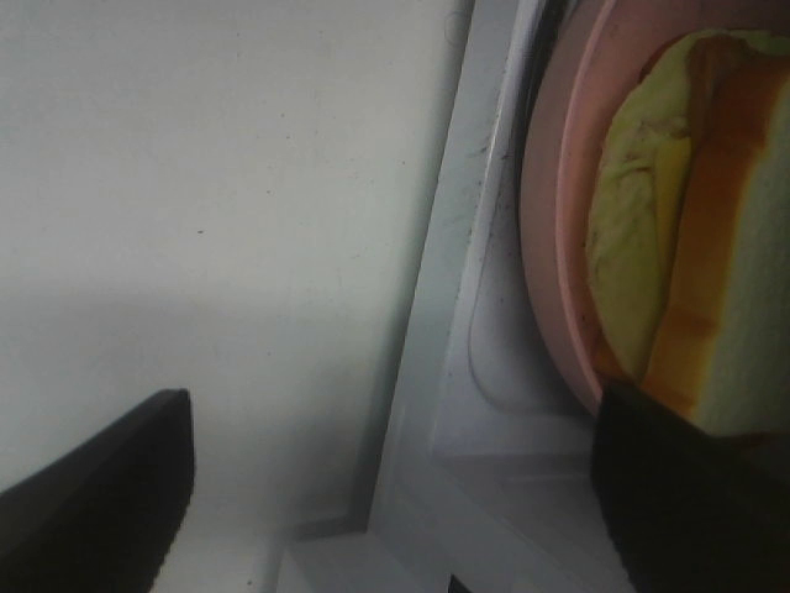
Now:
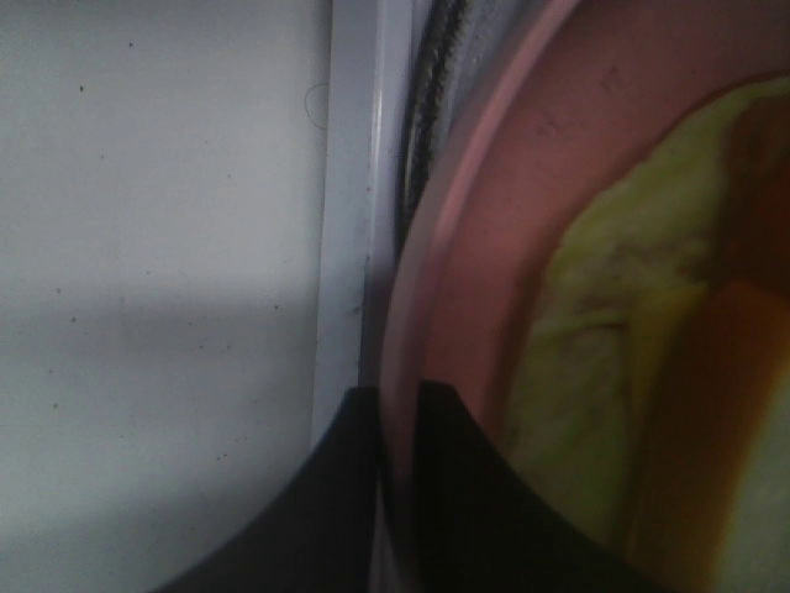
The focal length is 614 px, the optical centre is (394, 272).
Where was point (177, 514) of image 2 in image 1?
[323, 287]
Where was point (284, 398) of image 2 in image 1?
[398, 227]
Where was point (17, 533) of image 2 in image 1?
[232, 270]
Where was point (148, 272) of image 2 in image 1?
[333, 117]
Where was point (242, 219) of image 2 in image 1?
[393, 95]
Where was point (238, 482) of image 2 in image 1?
[362, 277]
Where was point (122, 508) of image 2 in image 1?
[293, 273]
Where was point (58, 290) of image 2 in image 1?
[280, 116]
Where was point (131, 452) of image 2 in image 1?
[304, 236]
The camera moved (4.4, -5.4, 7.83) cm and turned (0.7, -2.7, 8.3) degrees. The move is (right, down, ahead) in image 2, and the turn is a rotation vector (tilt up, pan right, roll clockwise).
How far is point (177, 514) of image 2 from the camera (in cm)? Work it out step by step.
Match in image 1: (323, 287)
Lens distortion: small
Corrected for the turn = (323, 287) rotated by (-0.7, 2.7, -8.3) degrees = (355, 302)
Disparity in y = 302 − 514 = -212 px
Pixels from centre = 302 − 272 = 30 px
Depth = (focal length × move down − pixels from centre × move ahead) / disparity = (614 × (-5.4) − 30 × 7.83) / (-212) = (-3315.6 − 234.9) / (-212) = -3550.5 / (-212) = 16.7 cm
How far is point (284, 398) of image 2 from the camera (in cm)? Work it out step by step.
Match in image 1: (398, 227)
Lens distortion: small
Corrected for the turn = (398, 227) rotated by (-0.7, 2.7, -8.3) degrees = (421, 232)
Disparity in y = 232 − 398 = -166 px
Pixels from centre = 232 − 272 = -40 px
Depth = (focal length × move down − pixels from centre × move ahead) / disparity = (614 × (-5.4) − (-40) × 7.83) / (-166) = (-3315.6 − (-313.2)) / (-166) = -3002.4 / (-166) = 18.1 cm
